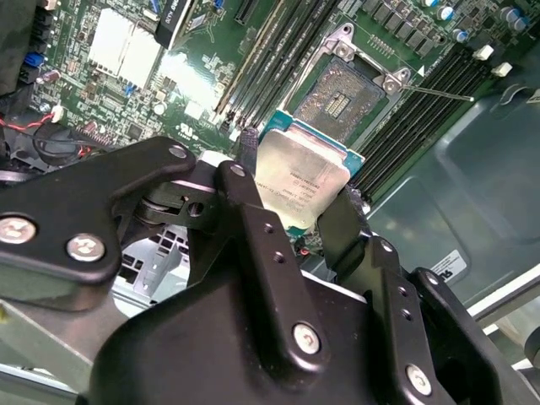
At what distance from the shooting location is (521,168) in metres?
0.206

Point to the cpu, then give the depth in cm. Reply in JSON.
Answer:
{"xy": [305, 178], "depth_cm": 14.6}

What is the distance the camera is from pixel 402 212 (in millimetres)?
283

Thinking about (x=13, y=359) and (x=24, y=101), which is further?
(x=24, y=101)

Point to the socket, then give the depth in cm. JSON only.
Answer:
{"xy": [342, 91], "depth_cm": 26.1}

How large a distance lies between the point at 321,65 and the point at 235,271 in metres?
0.214

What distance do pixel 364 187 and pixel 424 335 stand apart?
237 mm

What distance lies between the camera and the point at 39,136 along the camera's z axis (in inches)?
11.26

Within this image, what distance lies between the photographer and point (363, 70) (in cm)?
25.2

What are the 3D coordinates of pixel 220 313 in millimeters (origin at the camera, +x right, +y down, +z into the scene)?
(-10, 22, 67)

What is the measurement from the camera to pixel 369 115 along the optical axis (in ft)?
0.893

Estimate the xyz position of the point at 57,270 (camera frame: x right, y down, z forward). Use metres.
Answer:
(-0.035, 0.012, 0.055)

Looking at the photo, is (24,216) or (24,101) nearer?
(24,216)

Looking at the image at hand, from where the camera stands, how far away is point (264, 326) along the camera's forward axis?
63mm

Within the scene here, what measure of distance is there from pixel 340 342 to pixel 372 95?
22.9cm

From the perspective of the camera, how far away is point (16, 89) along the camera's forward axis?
0.830 feet

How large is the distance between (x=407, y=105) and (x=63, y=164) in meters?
0.295

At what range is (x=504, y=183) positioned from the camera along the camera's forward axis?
8.31 inches

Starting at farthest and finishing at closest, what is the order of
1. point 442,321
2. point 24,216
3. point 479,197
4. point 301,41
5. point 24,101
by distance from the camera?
point 24,101, point 301,41, point 479,197, point 442,321, point 24,216
